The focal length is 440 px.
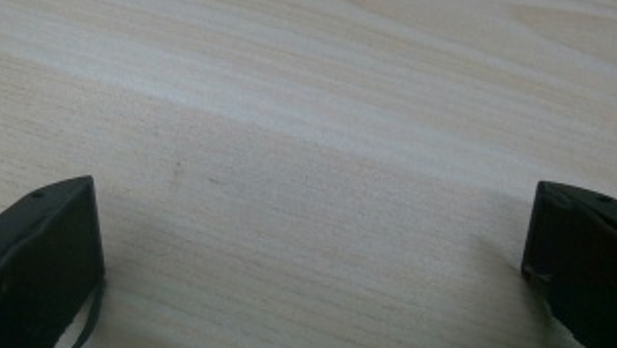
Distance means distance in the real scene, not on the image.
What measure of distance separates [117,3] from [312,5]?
0.243 ft

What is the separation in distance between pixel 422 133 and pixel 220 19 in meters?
0.083

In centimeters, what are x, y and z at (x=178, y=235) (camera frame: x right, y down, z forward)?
(-3.8, 1.8, 12.5)

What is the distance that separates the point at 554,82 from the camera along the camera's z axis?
0.161 m

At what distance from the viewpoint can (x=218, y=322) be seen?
116 millimetres

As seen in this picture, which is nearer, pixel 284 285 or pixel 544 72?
pixel 284 285

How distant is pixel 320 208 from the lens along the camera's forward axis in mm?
132

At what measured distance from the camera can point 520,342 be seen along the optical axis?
0.122 meters

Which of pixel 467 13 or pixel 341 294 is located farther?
pixel 467 13

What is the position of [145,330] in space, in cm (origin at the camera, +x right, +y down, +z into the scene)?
(-4.3, 4.1, 11.3)

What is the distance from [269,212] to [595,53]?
133mm

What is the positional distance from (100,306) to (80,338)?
13mm

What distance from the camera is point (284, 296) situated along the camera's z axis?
120mm

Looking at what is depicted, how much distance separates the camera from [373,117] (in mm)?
148

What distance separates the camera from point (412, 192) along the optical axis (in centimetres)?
13.7

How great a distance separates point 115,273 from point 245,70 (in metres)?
0.078

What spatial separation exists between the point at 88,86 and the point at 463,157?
0.411ft

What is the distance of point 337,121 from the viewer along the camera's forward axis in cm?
14.6

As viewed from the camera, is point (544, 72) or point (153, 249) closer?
point (153, 249)

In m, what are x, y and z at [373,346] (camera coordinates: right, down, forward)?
(0.017, 0.045, 0.117)

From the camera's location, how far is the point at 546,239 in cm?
9.6
